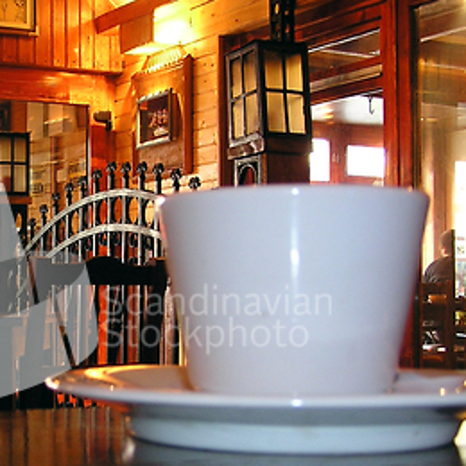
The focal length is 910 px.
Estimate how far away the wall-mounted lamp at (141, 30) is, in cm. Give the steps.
Edges: (119, 25), (170, 44)
Real span ≈ 34.5 cm
Apparent span = √((170 - 119)² + (44 - 25)²) = 54 px
Depth = focal length × real span / apparent span = 910 × 34.5 / 54 = 581.4 cm
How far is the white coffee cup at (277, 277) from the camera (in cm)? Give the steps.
Edges: (165, 262), (419, 262)
Real span ≈ 11.8 cm
Apparent span = 419 - 165 = 254 px
Depth = focal length × real span / apparent span = 910 × 11.8 / 254 = 42.3 cm
